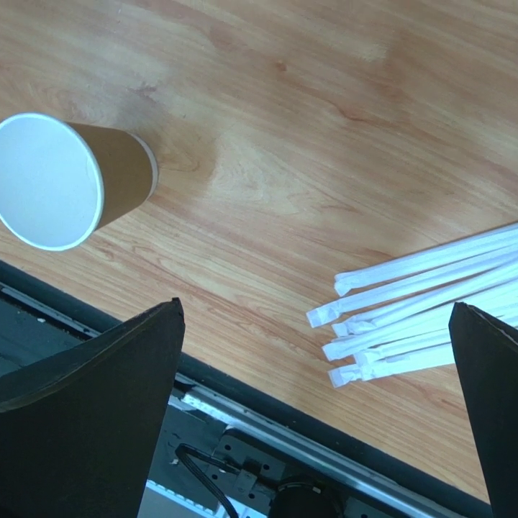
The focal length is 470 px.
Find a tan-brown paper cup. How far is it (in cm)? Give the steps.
Pixel: (68, 170)
Edge pixels: (54, 249), (79, 124)
Apparent span = √((79 − 54)² + (249 − 124)²) = 127 px
Actual span ≈ 8.5 cm
Depth = focal length × actual span / apparent span = 470 × 8.5 / 127 = 31.5 cm
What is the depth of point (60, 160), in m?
0.289
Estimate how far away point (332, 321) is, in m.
0.382
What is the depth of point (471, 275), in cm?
34.7
